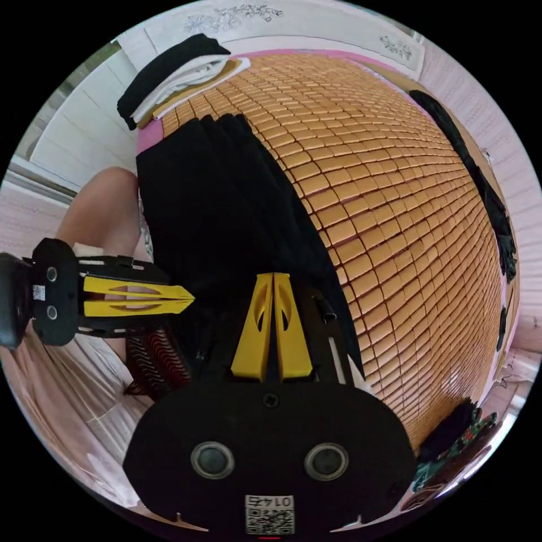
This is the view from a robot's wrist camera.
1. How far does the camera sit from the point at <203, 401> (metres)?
Its depth is about 0.042m.
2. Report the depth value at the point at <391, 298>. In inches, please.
Depth: 7.9in.
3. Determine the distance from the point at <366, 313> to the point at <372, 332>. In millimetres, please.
About 33mm.
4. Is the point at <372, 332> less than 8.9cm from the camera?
no
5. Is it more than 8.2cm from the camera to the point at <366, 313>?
yes
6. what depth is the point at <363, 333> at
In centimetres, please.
19.8cm from the camera.
